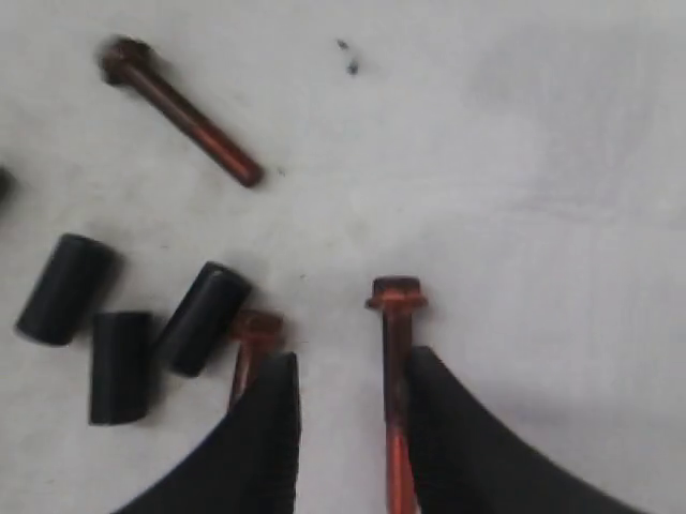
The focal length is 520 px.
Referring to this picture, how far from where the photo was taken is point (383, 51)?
190 mm

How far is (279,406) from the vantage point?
94 mm

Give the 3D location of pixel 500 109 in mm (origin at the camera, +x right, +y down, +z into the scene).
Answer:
(55, -44, 186)

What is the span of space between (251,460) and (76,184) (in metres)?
0.144

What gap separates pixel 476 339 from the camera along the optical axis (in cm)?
17.9

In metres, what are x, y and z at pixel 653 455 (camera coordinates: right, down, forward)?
(0.102, 0.073, 0.176)

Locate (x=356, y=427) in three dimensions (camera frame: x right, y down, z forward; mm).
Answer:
(4, 65, 177)

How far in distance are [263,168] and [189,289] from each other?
0.159ft

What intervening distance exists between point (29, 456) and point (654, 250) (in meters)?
0.222

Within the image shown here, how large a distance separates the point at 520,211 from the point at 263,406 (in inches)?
4.82

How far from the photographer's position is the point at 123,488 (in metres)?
0.177

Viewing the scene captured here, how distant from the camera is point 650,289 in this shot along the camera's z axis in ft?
0.588

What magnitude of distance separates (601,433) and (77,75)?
22.1cm

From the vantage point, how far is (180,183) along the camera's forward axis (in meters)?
0.186

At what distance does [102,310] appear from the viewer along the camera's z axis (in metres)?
0.182

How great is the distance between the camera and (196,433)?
0.178 m

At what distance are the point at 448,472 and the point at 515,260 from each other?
0.114 meters

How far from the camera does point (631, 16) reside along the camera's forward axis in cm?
18.9
